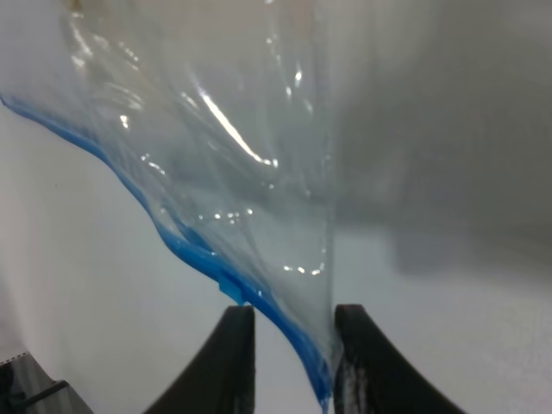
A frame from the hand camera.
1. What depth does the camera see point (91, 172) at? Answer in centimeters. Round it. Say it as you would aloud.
twenty-seven centimetres
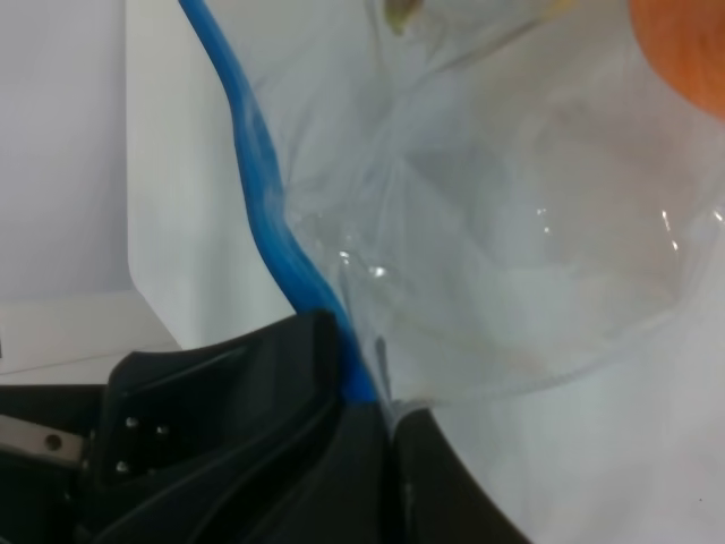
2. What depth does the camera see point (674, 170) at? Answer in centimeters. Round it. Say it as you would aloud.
twenty-three centimetres
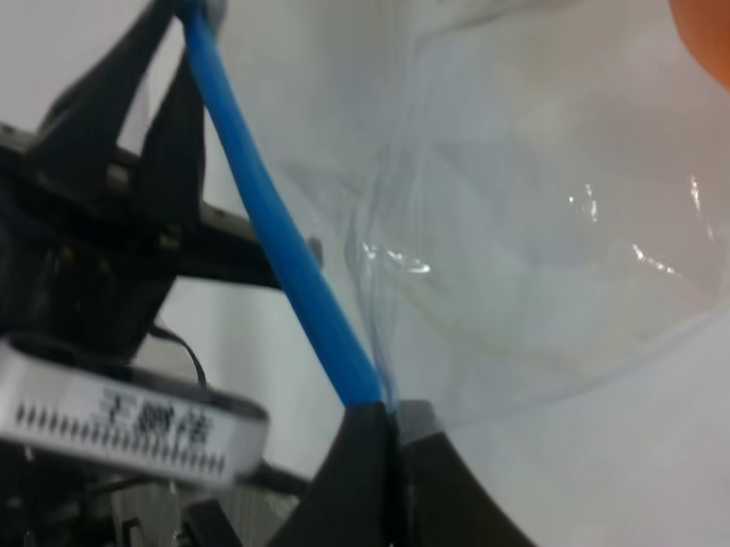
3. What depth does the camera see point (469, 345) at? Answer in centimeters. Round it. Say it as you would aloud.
thirty-four centimetres
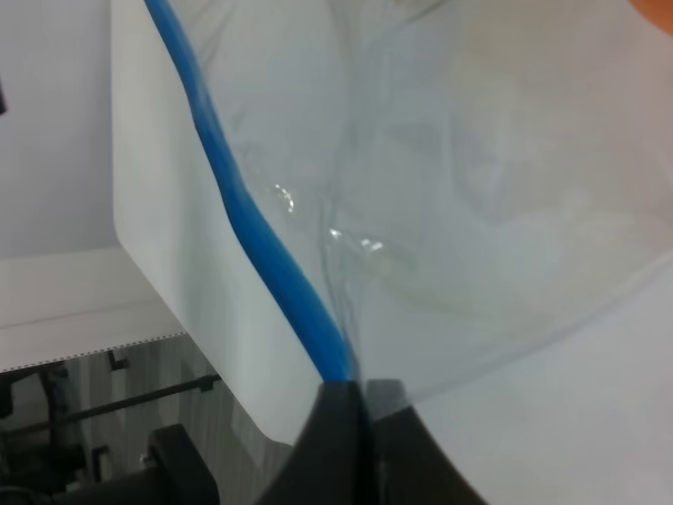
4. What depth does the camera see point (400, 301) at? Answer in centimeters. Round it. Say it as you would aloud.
thirty-five centimetres
